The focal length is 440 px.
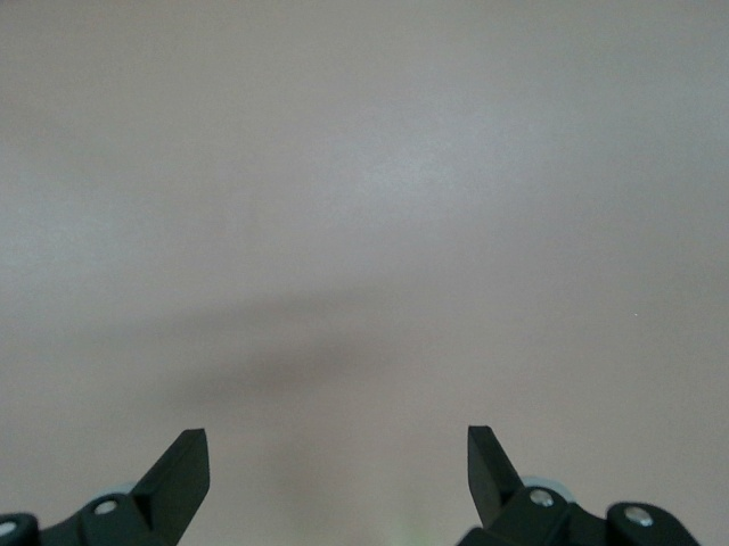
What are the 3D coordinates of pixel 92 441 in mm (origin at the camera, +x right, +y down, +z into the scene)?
(-417, 255, 664)

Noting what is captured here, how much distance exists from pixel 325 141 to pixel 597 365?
523 mm

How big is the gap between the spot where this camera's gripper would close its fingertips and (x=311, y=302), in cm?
49.4

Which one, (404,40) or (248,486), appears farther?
(248,486)

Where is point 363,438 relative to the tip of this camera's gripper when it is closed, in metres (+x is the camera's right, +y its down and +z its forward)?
(0.006, 0.191, 0.508)

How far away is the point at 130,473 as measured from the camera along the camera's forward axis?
66.8cm

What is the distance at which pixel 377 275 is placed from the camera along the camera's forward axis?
2.124 ft

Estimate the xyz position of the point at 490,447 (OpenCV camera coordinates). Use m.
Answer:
(0.037, 0.052, 0.131)

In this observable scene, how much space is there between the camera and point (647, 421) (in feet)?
2.186

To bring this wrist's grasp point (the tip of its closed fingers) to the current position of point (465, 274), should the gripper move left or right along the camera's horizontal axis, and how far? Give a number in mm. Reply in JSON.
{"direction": "right", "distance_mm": 155}

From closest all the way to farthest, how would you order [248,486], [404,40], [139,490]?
[139,490], [404,40], [248,486]

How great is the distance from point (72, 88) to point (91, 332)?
1.159ft

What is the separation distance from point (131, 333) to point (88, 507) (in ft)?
2.030

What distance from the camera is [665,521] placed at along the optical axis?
94mm

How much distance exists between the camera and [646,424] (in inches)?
26.25

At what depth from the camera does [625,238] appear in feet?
2.095

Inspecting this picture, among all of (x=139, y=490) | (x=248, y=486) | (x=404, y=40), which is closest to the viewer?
(x=139, y=490)

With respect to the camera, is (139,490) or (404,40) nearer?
(139,490)

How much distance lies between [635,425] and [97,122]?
914 mm

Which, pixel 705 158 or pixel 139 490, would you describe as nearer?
pixel 139 490

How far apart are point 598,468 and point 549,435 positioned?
9.4 centimetres

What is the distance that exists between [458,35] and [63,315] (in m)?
0.701

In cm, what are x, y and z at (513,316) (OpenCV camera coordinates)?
(21.7, 6.3, 65.6)

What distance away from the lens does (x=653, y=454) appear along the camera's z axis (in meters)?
0.670

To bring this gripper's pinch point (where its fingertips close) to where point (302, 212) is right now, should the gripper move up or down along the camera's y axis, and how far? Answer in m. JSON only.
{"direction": "up", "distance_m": 0.151}

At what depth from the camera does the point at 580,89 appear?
24.26 inches

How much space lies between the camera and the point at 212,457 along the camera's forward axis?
66.7 cm
